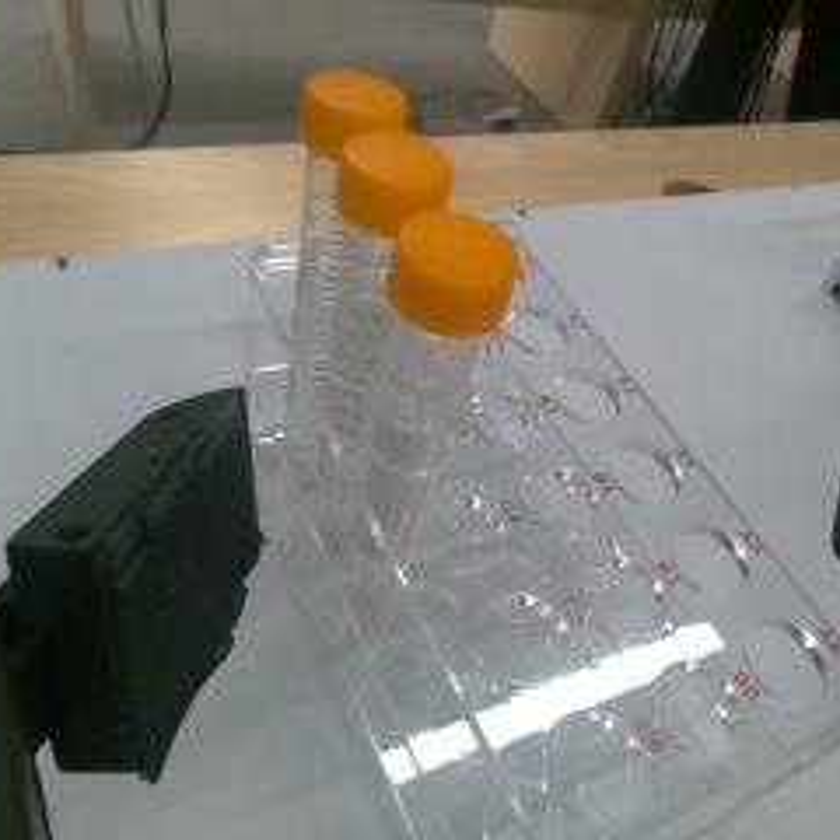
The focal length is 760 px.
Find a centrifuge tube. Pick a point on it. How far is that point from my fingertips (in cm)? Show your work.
Where the fingertips would meet: at (537, 462), depth: about 11.2 cm
Centrifuge tube: at (456, 260), depth: about 12.1 cm
Forward = object depth - fingertip depth = 12.1 - 11.2 = 0.9 cm
Right of the fingertips: about -1.2 cm
Down from the fingertips: about -3.2 cm
Straight-line distance = sqrt(forward^2 + right^2 + down^2) = sqrt(0.9^2 + (-1.2)^2 + (-3.2)^2) = 3.5 cm
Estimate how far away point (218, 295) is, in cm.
27.9
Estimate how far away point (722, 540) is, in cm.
16.4
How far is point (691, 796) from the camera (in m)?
0.125
